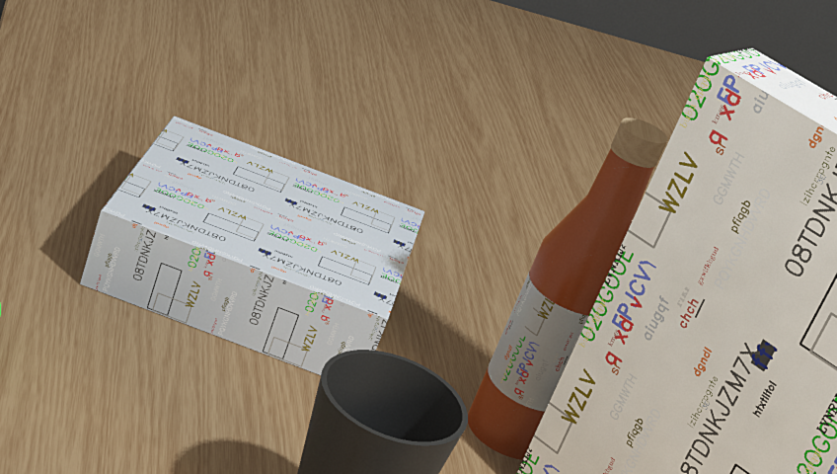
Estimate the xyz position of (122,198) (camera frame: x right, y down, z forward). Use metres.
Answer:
(-0.191, -0.025, 1.071)

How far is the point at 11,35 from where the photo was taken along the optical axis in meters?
1.36

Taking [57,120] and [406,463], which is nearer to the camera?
[406,463]

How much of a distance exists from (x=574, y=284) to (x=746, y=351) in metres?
0.13

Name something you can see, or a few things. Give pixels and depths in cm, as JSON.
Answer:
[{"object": "bottle", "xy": [562, 294], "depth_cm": 101.9}]

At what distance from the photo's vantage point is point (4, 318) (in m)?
1.02

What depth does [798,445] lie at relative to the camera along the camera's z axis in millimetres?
914

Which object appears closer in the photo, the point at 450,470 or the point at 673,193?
the point at 673,193

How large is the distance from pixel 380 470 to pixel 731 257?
23.2 cm

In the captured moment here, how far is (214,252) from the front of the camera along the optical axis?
41.43 inches

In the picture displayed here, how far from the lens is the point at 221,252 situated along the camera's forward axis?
3.460 ft

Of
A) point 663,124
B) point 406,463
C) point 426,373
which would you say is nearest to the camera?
point 406,463

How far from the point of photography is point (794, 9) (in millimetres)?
1890

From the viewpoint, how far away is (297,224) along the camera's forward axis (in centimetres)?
112.0

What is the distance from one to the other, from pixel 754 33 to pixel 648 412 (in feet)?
3.35

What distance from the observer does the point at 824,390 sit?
0.90 metres

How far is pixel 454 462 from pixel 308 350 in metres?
0.12

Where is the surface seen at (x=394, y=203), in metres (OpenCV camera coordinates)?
(-0.017, -0.024, 1.196)
